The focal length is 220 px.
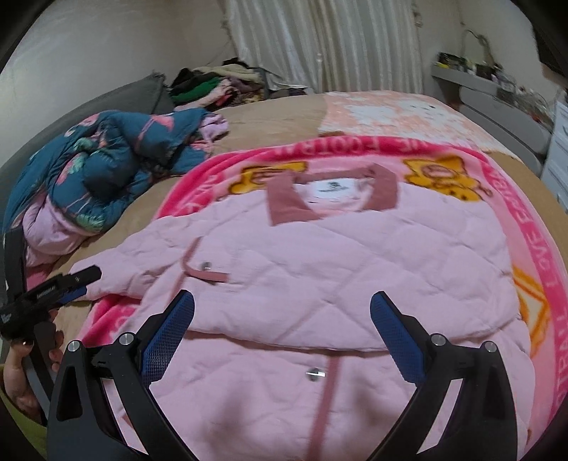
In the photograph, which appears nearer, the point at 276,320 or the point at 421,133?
the point at 276,320

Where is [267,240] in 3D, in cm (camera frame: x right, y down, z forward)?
(-1.9, 0.9, 28.0)

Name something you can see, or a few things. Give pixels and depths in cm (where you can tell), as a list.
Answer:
- curtain (327,46)
- tan cover (280,121): 90.1 cm

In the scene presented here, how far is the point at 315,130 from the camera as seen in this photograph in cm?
71.7

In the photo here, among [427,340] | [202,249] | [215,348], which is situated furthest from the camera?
[202,249]

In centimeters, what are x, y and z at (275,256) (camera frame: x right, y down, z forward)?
(-0.8, 2.8, 25.2)

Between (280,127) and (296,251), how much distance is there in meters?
0.741

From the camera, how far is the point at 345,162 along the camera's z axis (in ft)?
1.573

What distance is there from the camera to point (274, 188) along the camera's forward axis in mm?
383

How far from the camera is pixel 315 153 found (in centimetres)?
52.5

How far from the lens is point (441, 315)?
157mm

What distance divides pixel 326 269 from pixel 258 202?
0.680 feet

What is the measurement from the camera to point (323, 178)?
411mm

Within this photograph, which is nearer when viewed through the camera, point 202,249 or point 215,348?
point 215,348

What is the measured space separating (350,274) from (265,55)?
2.695 meters

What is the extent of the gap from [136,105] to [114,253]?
1590 millimetres

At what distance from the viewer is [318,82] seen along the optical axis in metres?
1.980

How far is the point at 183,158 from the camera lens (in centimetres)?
69.3
